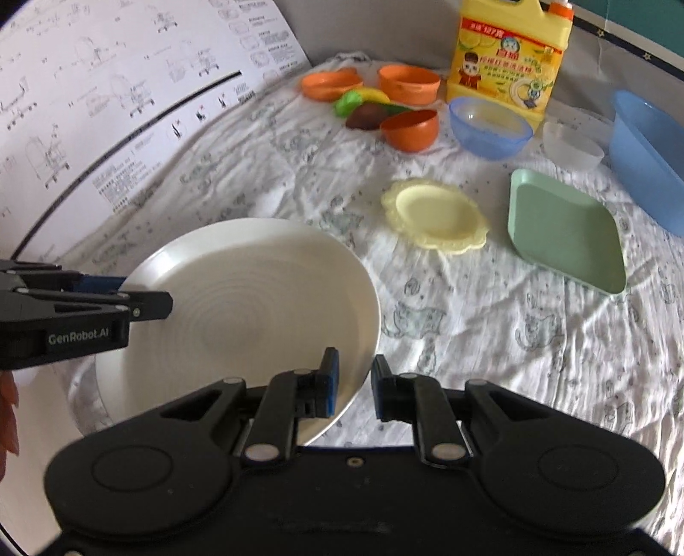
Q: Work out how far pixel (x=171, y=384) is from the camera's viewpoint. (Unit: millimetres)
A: 154 millimetres
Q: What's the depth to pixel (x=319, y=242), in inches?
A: 7.8 inches
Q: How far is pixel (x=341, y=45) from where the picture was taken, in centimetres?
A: 52.3 centimetres
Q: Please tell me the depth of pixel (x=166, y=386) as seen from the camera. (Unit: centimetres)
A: 15.3 centimetres
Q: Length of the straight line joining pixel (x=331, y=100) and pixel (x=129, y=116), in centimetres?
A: 28.9 centimetres
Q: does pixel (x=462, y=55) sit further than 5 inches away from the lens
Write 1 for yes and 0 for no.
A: 1
